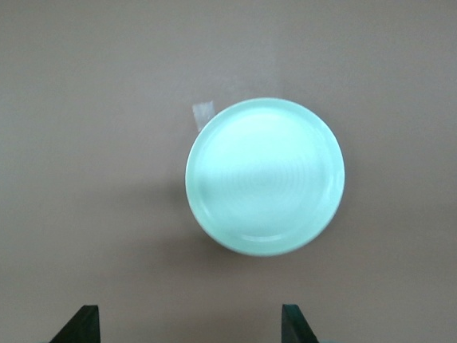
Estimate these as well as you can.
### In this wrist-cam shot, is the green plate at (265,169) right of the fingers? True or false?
true

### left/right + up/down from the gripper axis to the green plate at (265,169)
Shift 0.075 metres right and 0.074 metres up.

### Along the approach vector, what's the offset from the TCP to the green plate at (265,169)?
0.209 metres or so.

